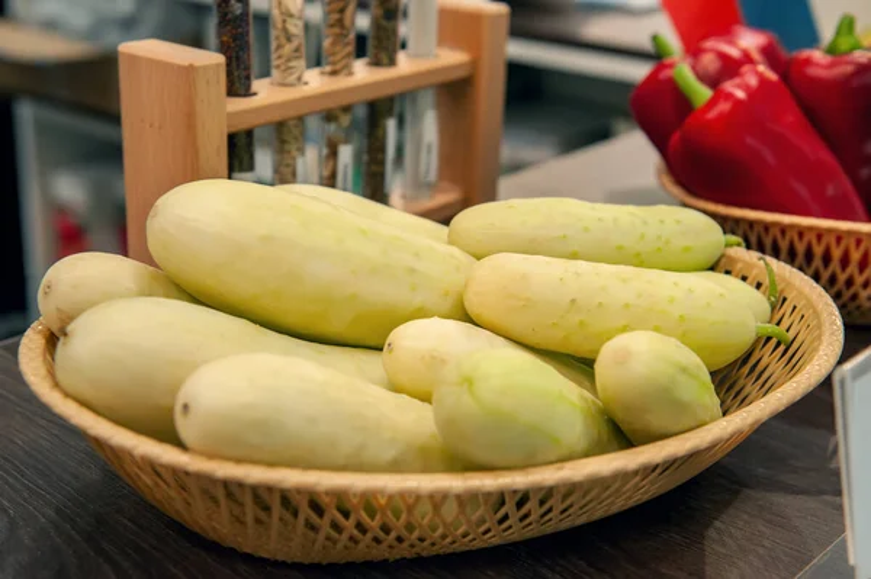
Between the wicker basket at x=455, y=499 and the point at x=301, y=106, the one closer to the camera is the wicker basket at x=455, y=499.
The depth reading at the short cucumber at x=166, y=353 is 692 mm.
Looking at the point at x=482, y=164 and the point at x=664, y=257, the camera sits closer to the point at x=664, y=257.
